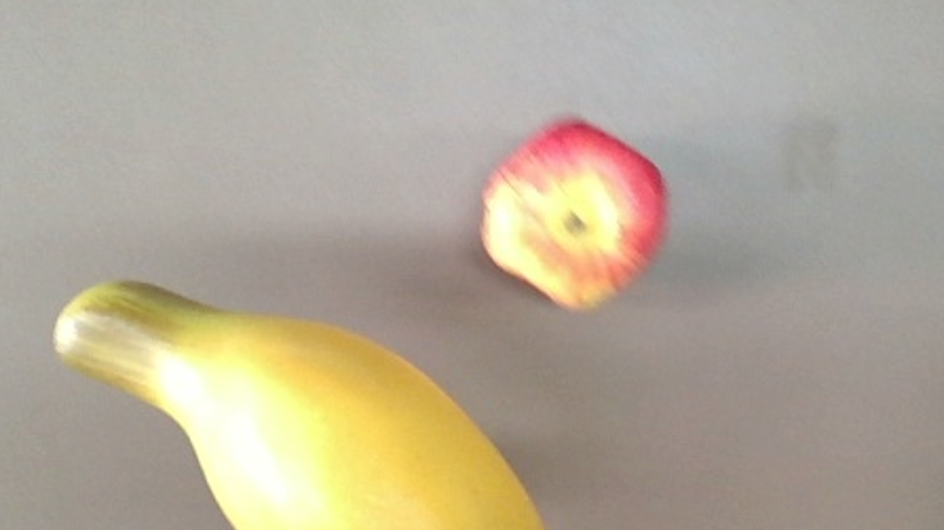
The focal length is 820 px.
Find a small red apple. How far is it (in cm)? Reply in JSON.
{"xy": [575, 203], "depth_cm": 29.5}
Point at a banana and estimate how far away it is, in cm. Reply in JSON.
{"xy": [389, 524], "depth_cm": 10.8}
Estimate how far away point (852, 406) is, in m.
0.382
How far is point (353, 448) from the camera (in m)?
0.111
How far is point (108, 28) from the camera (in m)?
0.323
